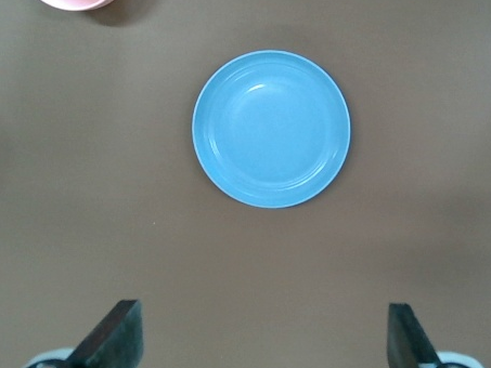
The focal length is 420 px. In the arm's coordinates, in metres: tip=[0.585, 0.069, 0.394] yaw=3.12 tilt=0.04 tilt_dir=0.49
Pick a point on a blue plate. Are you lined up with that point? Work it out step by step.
Blue plate: at (270, 116)
Spot straight below the gripper: (296, 165)
Offset right in the image: about -0.032 m
Offset up in the image: about 0.064 m
Image right, in the arm's axes = (cos(yaw), sin(yaw)) = (cos(3.12), sin(3.12)) = (-1.000, 0.022)
Image up, in the arm's axes = (-sin(yaw), cos(yaw)) = (-0.022, -1.000)
Move = offset right * image right + offset up * image up = -0.032 * (-1.000, 0.022) + 0.064 * (-0.022, -1.000) = (0.031, -0.065) m
Goal = tip + move = (0.585, 0.069) + (0.031, -0.065) = (0.616, 0.004) m
Length of the move = sqrt(0.031^2 + (-0.065)^2) = 0.072 m
Lined up (within 0.02 m)? 0.072 >= 0.02, so no
